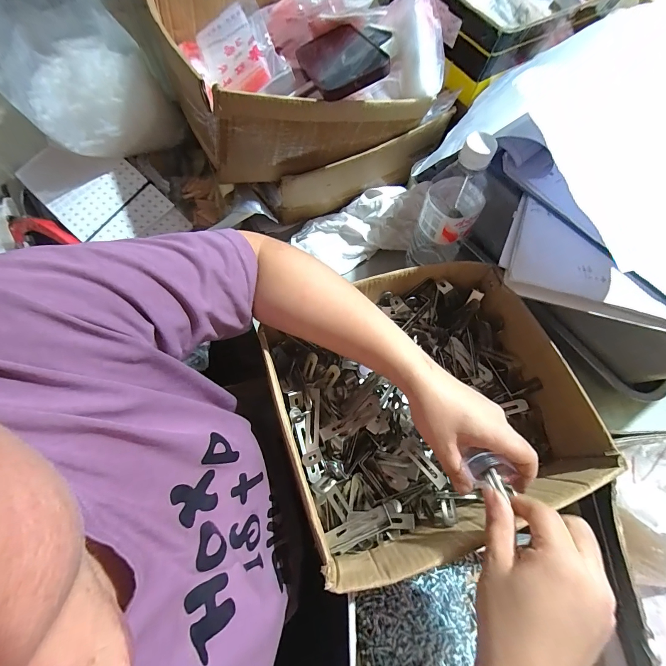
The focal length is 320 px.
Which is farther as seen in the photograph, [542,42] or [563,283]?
[542,42]

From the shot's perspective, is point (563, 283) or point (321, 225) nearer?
point (563, 283)

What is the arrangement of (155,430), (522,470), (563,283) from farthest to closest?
(563,283), (522,470), (155,430)

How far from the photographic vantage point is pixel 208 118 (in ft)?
1.181

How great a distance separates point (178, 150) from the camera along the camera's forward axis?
1.637ft

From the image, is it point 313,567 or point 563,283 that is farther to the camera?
point 313,567

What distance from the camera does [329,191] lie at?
1.660ft

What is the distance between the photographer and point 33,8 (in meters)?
0.336

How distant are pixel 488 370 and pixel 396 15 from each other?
49.2cm

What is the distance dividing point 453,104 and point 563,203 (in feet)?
0.814

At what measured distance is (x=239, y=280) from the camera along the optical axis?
0.297 meters

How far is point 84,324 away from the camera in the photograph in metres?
0.190

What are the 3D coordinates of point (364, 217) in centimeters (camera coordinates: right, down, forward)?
(5.3, -19.6, 54.2)

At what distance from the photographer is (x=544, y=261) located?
34.5 centimetres

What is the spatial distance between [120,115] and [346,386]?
0.454m

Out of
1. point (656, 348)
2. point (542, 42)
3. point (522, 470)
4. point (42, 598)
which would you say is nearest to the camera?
point (42, 598)

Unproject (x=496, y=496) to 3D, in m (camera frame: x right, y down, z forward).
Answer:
(0.131, 0.130, 0.255)

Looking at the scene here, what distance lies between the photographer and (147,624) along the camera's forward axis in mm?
192

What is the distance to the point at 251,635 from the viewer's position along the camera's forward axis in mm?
245

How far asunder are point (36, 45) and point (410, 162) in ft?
1.663

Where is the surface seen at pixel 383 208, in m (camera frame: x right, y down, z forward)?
(0.082, -0.203, 0.521)

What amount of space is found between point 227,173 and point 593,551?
1.700 feet

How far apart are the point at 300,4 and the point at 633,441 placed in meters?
0.631
